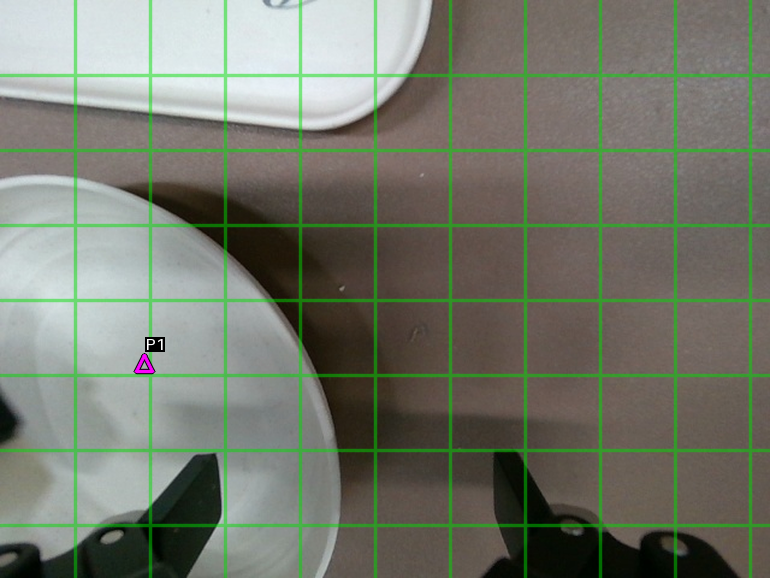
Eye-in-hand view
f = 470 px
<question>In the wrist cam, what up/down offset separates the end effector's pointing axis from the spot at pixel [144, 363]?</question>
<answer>up by 0.027 m</answer>
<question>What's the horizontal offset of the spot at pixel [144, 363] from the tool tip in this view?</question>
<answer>left by 0.089 m</answer>
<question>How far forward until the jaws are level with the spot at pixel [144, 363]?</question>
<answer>0.030 m</answer>
